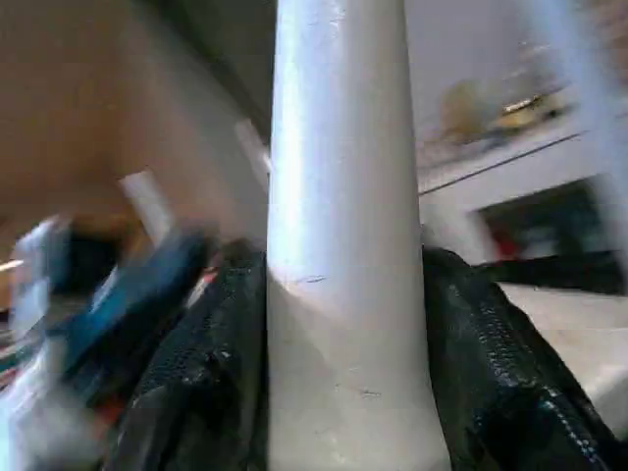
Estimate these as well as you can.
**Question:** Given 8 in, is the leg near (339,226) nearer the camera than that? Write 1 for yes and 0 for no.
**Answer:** 1

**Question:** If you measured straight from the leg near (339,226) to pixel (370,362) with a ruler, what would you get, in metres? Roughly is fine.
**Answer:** 0.03 m.

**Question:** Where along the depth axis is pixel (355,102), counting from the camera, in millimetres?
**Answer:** 89 mm.

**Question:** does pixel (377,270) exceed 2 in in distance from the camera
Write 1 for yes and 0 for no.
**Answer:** 1

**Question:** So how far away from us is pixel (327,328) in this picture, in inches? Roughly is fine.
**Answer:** 3 in.

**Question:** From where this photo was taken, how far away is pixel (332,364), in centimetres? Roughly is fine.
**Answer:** 8 cm.

